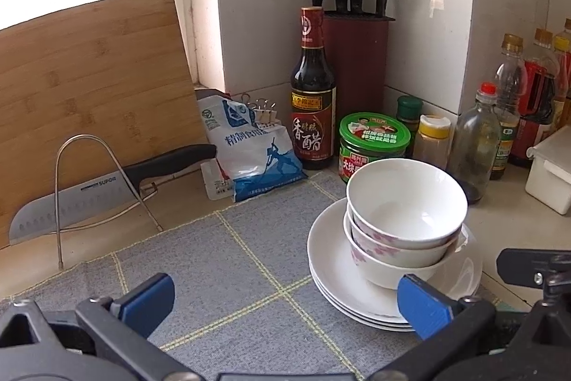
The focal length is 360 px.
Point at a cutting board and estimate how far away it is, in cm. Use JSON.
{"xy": [58, 103], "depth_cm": 34.7}
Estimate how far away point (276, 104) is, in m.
0.59
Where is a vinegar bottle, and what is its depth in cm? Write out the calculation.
Position in the image: (312, 93)
Endpoints: (291, 88), (335, 88)
Size in pixels = 335 - 291 = 44 px
Actual size ≈ 6.3 cm
Depth = focal length * actual size / size in pixels = 360 * 6.3 / 44 = 51.5 cm
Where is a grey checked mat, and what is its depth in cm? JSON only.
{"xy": [214, 269], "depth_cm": 38.0}
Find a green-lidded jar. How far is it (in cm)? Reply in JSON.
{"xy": [376, 145], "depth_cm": 45.5}
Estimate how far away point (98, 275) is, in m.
0.37
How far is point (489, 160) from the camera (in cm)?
42.7
